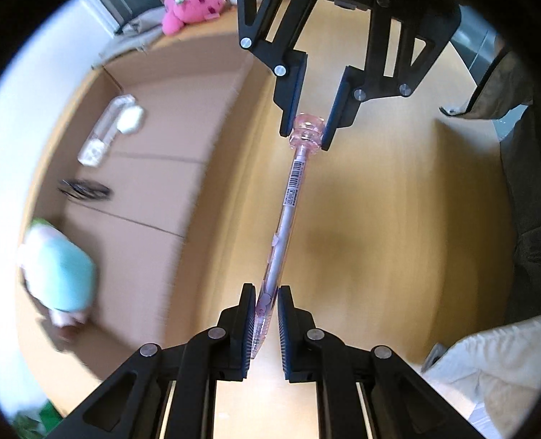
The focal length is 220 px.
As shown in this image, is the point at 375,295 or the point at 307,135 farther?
the point at 375,295

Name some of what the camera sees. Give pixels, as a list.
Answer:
- turquoise plush (61,270)
- pink plush (192,3)
- pink transparent pen (289,202)
- black clip (83,190)
- open cardboard box (149,184)

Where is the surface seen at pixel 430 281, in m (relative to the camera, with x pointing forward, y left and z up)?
(0.165, -0.155, -0.057)

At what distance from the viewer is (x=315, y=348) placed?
2.72 inches

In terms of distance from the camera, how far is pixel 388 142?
205 millimetres

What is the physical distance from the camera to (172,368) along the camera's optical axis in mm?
59

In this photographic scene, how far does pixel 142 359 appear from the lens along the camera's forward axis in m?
0.057

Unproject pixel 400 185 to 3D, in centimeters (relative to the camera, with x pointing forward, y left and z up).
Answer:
(19.2, -13.1, 3.5)

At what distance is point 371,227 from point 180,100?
291mm

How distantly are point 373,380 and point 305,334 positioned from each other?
0.108 ft

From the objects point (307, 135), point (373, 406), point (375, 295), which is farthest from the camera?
point (375, 295)

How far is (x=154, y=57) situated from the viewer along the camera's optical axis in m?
0.239

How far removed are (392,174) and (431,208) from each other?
0.056 metres

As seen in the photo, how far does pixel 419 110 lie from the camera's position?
210 mm

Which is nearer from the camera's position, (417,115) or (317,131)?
(317,131)

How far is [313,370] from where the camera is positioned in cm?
6.3

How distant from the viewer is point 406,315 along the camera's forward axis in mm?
162

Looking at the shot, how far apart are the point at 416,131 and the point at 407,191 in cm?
8.5
